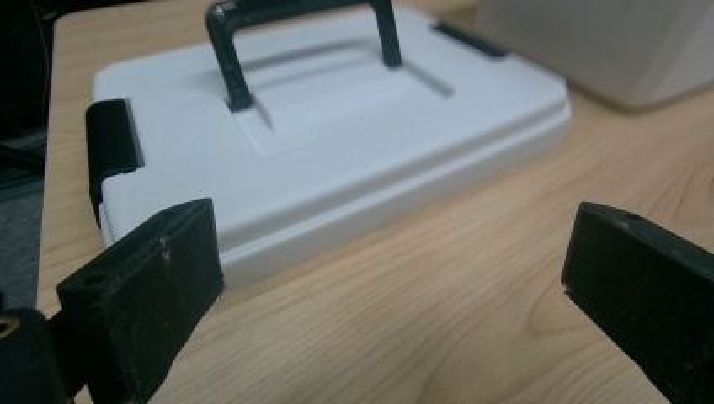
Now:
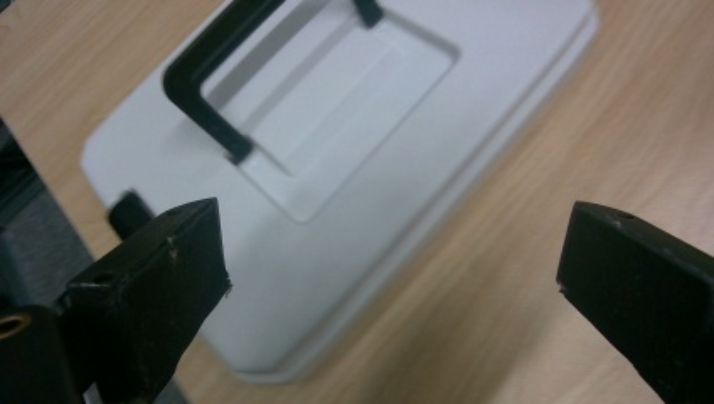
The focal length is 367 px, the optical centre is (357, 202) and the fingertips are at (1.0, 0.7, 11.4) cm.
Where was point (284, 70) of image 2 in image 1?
[306, 68]
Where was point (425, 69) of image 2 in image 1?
[421, 99]
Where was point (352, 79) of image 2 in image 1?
[359, 87]
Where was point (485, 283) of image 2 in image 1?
[421, 277]
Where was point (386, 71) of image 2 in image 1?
[389, 92]
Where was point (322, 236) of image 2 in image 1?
[274, 168]
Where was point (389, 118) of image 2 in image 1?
[377, 117]
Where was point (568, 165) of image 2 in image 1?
[530, 208]
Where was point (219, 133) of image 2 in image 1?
[230, 73]
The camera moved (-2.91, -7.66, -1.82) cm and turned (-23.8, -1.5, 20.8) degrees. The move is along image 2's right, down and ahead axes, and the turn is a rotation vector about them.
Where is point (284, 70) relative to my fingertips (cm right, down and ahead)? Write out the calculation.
Same point in image 1: (306, 68)
Lens distortion: small
Without the rotation = (306, 68) rotated by (23.8, 1.5, -20.8) degrees = (214, -107)
Parallax in y = -107 − 70 = -177 px
Pixels from centre = -107 − 202 = -309 px
Depth = (focal length × move down − pixels from centre × move ahead) / parallax = (367 × (-7.66) − (-309) × (-1.82)) / (-177) = (-2811.22 − 562.38) / (-177) = -3373.6 / (-177) = 19.1 cm
Right of the camera = (x − centre x) × depth / focal length = (284 − 357) × 19.1 / 367 = -3.8 cm
Down from the camera = (y − centre y) × depth / focal length = (70 − 202) × 19.1 / 367 = -6.9 cm
Offset = (right, down, depth) − fingertips = (-3.8, -6.9, 19.1) − (1.0, 0.7, 11.4) = (-4.8, -7.6, 7.7) cm
Between the fingers? no
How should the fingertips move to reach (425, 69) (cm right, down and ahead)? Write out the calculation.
Same point in image 1: (421, 99)
Lens distortion: small
Without the rotation = (421, 99) rotated by (23.8, 1.5, -20.8) degrees = (365, -122)
Parallax in y = -122 − 69 = -191 px
Pixels from centre = -122 − 202 = -324 px
Depth = (focal length × move down − pixels from centre × move ahead) / parallax = (367 × (-7.66) − (-324) × (-1.82)) / (-191) = (-2811.22 − 589.68) / (-191) = -3400.9 / (-191) = 17.8 cm
Right of the camera = (x − centre x) × depth / focal length = (425 − 357) × 17.8 / 367 = 3.3 cm
Down from the camera = (y − centre y) × depth / focal length = (69 − 202) × 17.8 / 367 = -6.5 cm
Offset = (right, down, depth) − fingertips = (3.3, -6.5, 17.8) − (1.0, 0.7, 11.4) = (2.3, -7.2, 6.4) cm
Between the fingers? no
